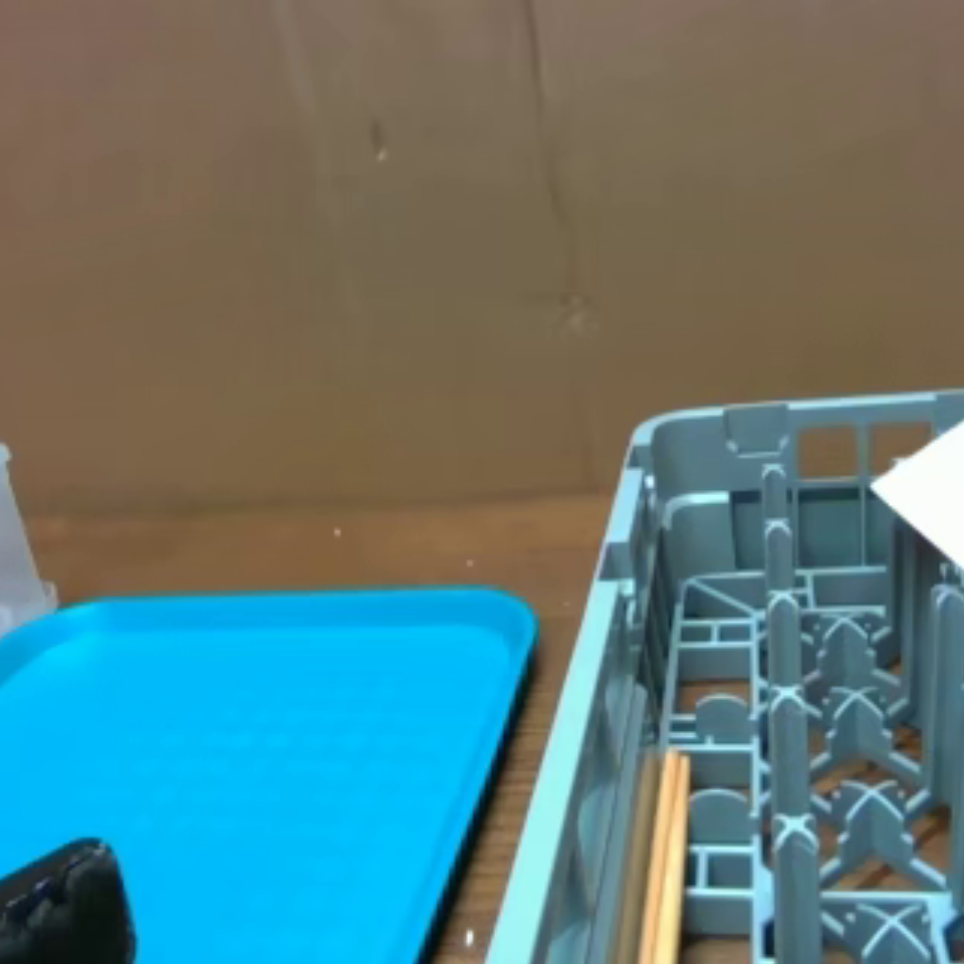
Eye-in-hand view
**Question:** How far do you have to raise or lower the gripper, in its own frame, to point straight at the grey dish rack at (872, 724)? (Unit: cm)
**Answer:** 13.9 down

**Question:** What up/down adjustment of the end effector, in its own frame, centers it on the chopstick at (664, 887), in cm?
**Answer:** 15.0 down

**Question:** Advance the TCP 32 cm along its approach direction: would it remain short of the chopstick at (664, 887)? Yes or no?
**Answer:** no

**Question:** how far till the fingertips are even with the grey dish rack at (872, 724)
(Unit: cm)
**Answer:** 22.6

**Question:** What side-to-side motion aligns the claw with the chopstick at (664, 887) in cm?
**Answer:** 2.2 to the right

